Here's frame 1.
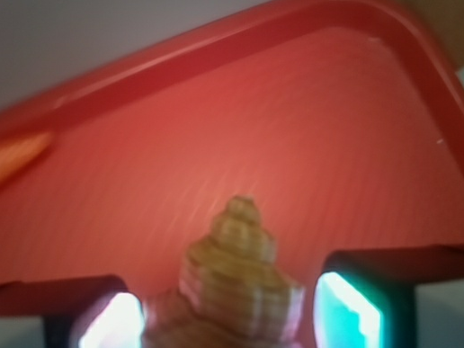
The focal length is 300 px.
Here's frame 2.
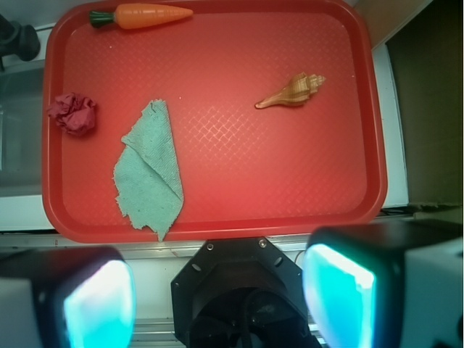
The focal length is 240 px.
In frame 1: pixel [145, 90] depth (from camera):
16 cm.
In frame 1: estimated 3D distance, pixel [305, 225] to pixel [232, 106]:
8 cm.
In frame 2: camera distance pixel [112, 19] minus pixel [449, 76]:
6 cm.
